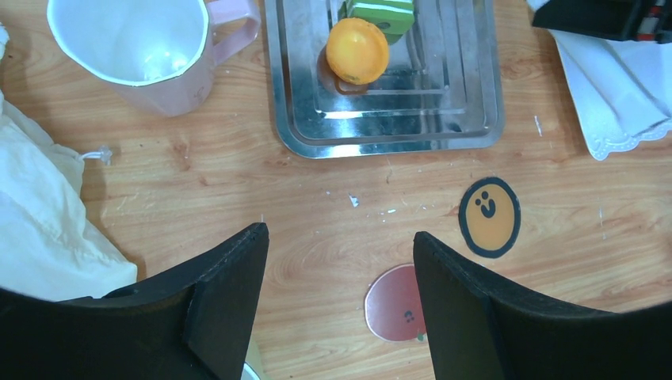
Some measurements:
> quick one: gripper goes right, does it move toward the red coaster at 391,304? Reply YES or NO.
YES
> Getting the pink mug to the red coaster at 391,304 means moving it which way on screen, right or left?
right
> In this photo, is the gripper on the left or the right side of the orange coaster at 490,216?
left
